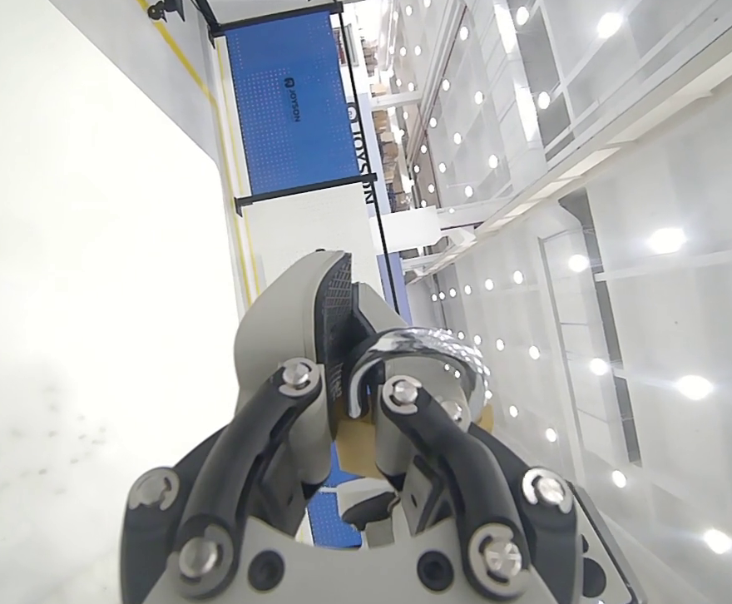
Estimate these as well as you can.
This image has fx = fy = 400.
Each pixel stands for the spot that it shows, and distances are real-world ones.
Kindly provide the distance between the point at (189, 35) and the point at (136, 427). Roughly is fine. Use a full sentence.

A straight line from the point at (189, 35) to the point at (136, 427) would be 10 feet long.

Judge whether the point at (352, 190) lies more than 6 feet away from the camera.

yep

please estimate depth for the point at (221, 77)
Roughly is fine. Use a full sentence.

The picture puts the point at (221, 77) at a depth of 11 feet.

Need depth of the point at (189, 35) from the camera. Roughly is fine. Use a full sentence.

In camera coordinates, the point at (189, 35) has a depth of 9 feet.

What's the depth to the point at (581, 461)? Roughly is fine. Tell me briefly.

The camera depth at the point at (581, 461) is 19 feet.

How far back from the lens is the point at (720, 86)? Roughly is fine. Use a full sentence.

Seen from the camera, the point at (720, 86) lies at a depth of 11 feet.

